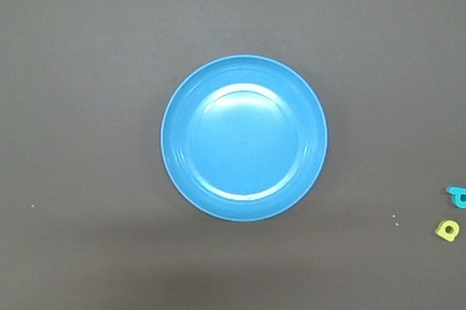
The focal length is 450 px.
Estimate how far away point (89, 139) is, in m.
0.558
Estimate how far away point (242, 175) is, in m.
0.556
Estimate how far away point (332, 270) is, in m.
0.584
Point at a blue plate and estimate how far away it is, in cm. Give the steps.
Pixel: (243, 133)
Endpoints: (161, 138), (326, 138)
Size in pixels = 326 - 161 = 165 px
Actual size ≈ 19.6 cm
Distance = focal length × actual size / size in pixels = 450 × 19.6 / 165 = 53.5 cm
